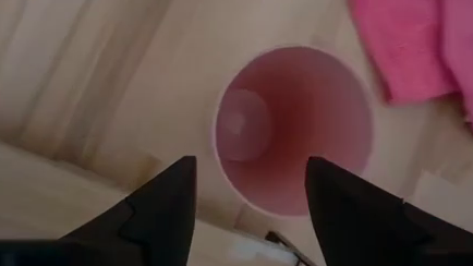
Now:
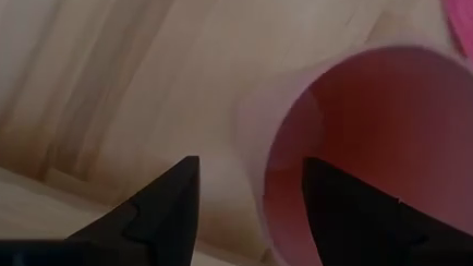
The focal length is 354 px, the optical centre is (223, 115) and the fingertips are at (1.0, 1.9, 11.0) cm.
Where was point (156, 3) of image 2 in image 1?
[144, 33]
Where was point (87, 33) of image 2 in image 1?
[91, 56]
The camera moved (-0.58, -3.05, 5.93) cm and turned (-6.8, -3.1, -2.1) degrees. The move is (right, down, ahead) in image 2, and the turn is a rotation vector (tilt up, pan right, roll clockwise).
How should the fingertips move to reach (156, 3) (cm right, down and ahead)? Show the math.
Match in image 1: (144, 33)
Lens distortion: small
With the camera's turn undone = (144, 33) rotated by (6.8, 3.1, 2.1) degrees = (165, -14)
Disparity in y = -14 - 3 = -17 px
Pixels from centre = -14 - 115 = -129 px
Depth = (focal length * move down - pixels from centre * move ahead) / disparity = (354 * (-3.05) - (-129) * 5.93) / (-17) = (-1079.7 - (-764.97)) / (-17) = -314.73 / (-17) = 18.5 cm
Right of the camera = (x - centre x) * depth / focal length = (156 - 223) * 18.5 / 354 = -3.5 cm
Down from the camera = (y - centre y) * depth / focal length = (3 - 115) * 18.5 / 354 = -5.9 cm
From the fingertips = (right, down, depth) - fingertips = (-3.5, -5.9, 18.5) - (1.0, 1.9, 11.0) = (-4.5, -7.8, 7.5) cm
Between the fingers? no
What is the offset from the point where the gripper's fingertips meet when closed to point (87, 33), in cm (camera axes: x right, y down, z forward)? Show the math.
Match in image 1: (91, 56)
Lens distortion: small
With the camera's turn undone = (91, 56) rotated by (6.8, 3.1, 2.1) degrees = (112, 9)
Disparity in x = 112 - 87 = 25 px
Pixels from centre = 112 - 223 = -111 px
Depth = (focal length * move right - pixels from centre * move ahead) / disparity = (354 * (-0.58) - (-111) * 5.93) / 25 = (-205.32 - (-658.23)) / 25 = 452.91 / 25 = 18.1 cm
Right of the camera = (x - centre x) * depth / focal length = (87 - 223) * 18.1 / 354 = -7.0 cm
Down from the camera = (y - centre y) * depth / focal length = (33 - 115) * 18.1 / 354 = -4.2 cm
From the fingertips = (right, down, depth) - fingertips = (-7.0, -4.2, 18.1) - (1.0, 1.9, 11.0) = (-8.0, -6.1, 7.1) cm
Between the fingers? no
